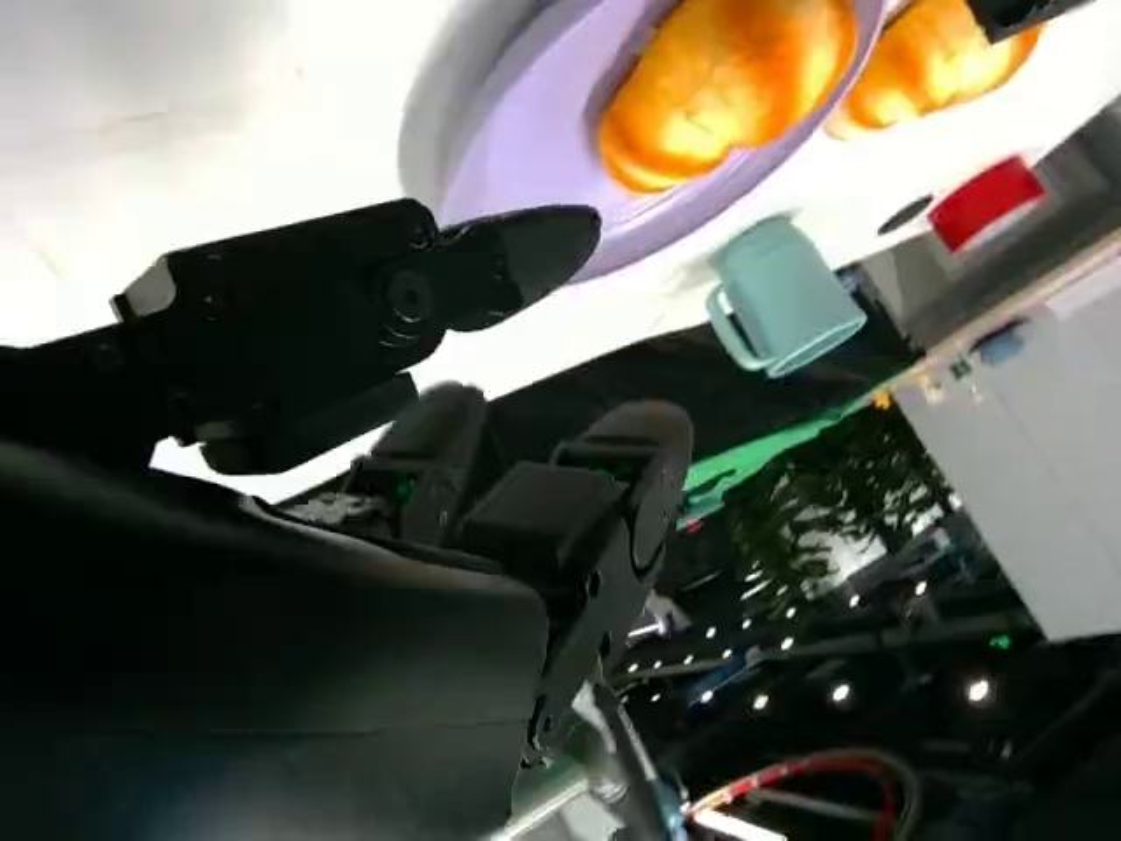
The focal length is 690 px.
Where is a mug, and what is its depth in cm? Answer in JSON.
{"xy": [787, 295], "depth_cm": 47.7}
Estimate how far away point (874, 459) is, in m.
4.274
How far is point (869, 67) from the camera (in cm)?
32.4
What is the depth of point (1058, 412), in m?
2.118
